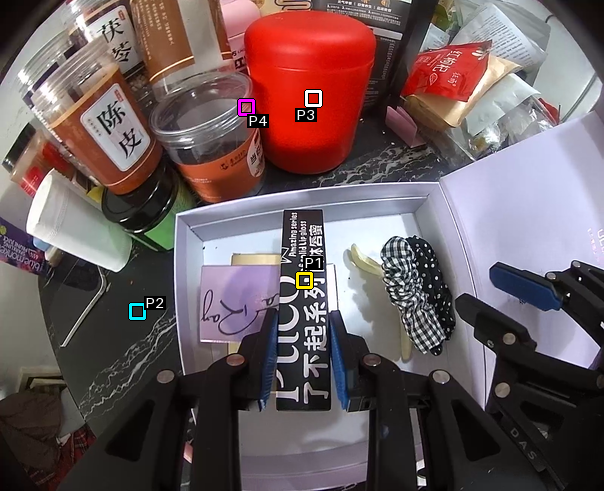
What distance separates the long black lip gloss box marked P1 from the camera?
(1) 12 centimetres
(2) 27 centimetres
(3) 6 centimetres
(1)
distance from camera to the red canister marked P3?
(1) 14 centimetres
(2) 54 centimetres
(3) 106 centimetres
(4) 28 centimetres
(1)
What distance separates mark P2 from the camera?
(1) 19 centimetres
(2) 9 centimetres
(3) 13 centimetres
(1)
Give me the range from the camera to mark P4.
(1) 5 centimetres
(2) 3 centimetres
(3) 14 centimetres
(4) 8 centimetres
(3)
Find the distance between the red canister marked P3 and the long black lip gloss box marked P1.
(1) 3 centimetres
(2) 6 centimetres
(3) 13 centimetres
(3)
